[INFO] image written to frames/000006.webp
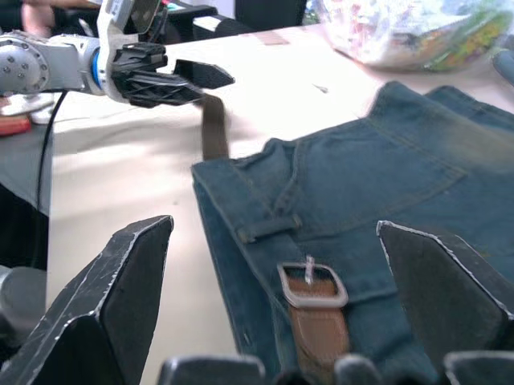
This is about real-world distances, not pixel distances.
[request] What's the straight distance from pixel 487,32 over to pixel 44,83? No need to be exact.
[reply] Approximately 59 centimeters
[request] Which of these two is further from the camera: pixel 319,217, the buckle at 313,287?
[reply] Pixel 319,217
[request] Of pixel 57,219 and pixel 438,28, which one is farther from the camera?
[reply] Pixel 438,28
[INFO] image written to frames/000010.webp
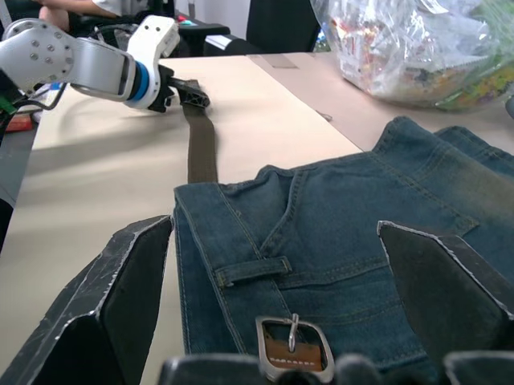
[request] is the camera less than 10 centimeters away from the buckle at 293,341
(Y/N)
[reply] N
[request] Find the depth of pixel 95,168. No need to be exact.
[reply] Approximately 33 centimeters
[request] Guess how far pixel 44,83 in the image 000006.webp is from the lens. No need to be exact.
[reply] Approximately 33 centimeters
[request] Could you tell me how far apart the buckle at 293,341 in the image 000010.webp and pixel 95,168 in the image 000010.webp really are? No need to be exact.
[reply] Approximately 27 centimeters
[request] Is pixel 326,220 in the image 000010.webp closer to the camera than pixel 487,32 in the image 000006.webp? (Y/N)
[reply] Y
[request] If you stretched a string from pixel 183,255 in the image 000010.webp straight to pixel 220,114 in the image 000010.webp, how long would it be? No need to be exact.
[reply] Approximately 28 centimeters
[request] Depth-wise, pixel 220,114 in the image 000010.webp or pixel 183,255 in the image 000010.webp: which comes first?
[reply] Pixel 183,255 in the image 000010.webp
